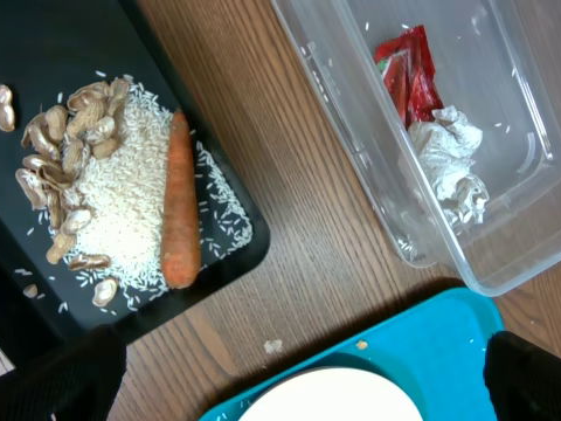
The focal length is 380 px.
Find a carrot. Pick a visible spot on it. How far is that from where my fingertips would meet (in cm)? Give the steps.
Where the fingertips would meet: at (303, 346), depth ≈ 9.5 cm
Carrot: at (181, 249), depth ≈ 26.3 cm
Ahead = object depth − fingertip depth = 26.3 − 9.5 = 16.8 cm
Right of the fingertips ≈ -8.6 cm
Down from the fingertips ≈ -0.8 cm
Distance = √(ahead² + right² + down²) = √(16.8² + (-8.6)² + (-0.8)²) = 18.9 cm
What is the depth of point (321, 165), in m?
0.313
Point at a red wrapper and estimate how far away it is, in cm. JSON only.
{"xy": [402, 53], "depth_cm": 29.0}
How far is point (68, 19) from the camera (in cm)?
25.6
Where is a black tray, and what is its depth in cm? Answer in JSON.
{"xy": [30, 45], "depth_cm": 25.4}
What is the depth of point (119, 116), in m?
0.265
